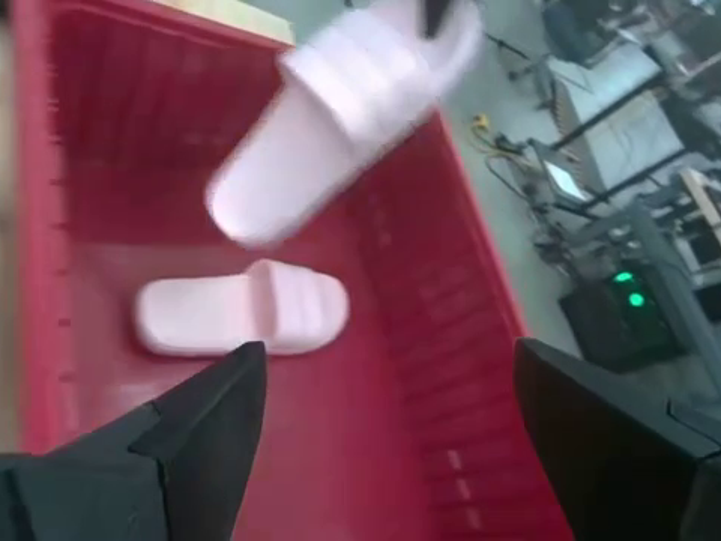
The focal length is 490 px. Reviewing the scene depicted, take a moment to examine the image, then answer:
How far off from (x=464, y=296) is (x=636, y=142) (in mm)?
3245

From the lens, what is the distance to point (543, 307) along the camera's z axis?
276.8cm

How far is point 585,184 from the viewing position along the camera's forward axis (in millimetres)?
3570

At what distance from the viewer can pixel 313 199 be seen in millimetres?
392

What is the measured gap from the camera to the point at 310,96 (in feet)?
1.145

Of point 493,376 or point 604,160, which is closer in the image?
point 493,376

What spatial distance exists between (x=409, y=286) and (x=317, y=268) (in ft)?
0.405

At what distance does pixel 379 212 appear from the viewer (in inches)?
26.91

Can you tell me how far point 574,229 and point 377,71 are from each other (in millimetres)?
3292

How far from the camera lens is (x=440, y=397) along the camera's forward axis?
1.933 feet

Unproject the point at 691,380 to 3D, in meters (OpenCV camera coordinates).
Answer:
(1.768, 0.591, 2.637)

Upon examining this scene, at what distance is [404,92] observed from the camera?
0.350 metres

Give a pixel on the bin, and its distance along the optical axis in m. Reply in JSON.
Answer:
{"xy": [389, 436], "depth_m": 0.603}

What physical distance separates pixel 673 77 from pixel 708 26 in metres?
0.309

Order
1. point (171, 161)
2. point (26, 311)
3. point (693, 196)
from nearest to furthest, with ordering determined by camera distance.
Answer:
point (26, 311), point (171, 161), point (693, 196)

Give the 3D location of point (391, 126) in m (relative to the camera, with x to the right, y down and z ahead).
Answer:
(0.022, -0.105, 0.359)

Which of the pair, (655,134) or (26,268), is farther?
(655,134)

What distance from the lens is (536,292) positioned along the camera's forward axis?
2809 millimetres
